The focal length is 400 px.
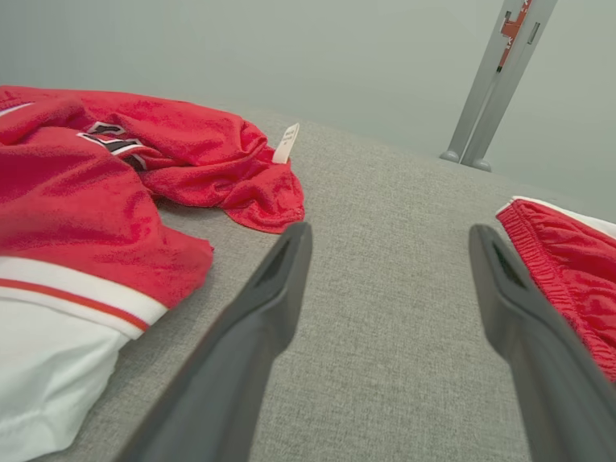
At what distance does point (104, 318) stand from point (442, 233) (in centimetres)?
23.2

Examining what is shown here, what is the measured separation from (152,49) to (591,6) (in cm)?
77.0

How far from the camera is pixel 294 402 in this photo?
0.20m

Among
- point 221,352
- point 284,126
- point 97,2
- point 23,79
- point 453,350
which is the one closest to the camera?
point 221,352

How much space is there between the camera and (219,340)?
7.4 cm

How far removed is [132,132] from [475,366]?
0.850 ft

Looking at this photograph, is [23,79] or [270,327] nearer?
[270,327]

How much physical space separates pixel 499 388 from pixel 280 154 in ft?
0.71

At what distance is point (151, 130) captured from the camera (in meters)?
0.28

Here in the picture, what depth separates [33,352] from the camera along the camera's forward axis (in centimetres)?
17.4

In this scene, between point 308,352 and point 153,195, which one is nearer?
point 308,352

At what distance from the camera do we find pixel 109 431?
0.18 metres

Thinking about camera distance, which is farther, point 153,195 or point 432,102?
point 432,102

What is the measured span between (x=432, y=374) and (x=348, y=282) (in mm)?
76

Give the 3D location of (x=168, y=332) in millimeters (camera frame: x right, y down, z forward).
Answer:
(-71, 52, 220)

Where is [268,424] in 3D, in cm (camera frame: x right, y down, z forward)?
(-1.8, 9.0, 19.0)

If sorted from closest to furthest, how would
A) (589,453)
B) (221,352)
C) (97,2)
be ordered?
1. (589,453)
2. (221,352)
3. (97,2)

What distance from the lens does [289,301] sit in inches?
3.42

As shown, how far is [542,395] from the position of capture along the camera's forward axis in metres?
0.06

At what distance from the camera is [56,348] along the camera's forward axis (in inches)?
6.89

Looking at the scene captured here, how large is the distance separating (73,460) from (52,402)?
1.05 inches

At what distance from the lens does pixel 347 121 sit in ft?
2.50

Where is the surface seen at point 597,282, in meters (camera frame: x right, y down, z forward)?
(0.187, 0.034, 0.228)
